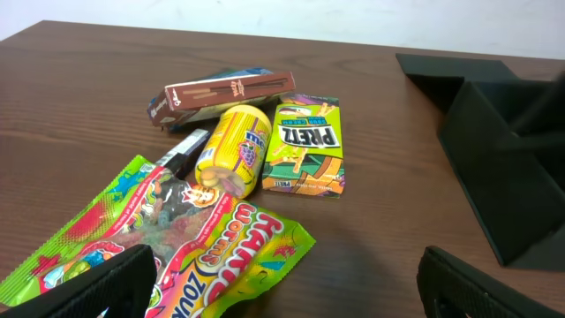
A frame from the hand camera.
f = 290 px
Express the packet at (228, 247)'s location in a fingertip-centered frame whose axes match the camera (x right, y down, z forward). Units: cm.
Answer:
[-4.1, 3.2, 11.8]
